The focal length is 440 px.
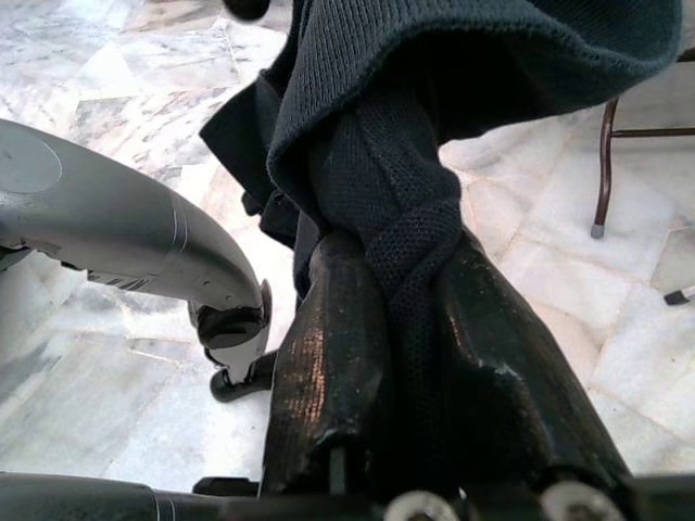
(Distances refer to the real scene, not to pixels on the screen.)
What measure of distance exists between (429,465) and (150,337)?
0.956 meters

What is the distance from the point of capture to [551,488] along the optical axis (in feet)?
0.210

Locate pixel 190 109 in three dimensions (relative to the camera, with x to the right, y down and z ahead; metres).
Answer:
(-0.447, -0.417, 1.261)

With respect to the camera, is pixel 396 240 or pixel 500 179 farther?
pixel 500 179

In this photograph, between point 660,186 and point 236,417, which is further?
point 660,186

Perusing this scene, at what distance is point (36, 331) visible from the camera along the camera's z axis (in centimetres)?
93.9

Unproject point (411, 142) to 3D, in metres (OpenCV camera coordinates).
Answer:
(0.011, -0.019, 0.077)

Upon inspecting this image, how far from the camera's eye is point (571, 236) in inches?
38.31

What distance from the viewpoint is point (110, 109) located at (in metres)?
1.288

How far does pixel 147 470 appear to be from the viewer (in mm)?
778

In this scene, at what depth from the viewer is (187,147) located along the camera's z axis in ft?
3.868

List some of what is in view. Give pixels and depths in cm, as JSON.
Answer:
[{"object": "garment", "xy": [401, 131], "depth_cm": 7.7}]

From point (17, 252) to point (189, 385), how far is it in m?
0.615

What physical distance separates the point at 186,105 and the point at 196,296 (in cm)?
100.4

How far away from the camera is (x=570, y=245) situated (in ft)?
3.153

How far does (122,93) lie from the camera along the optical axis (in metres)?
1.320

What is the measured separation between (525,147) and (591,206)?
0.225m

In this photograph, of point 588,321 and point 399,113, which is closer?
point 399,113
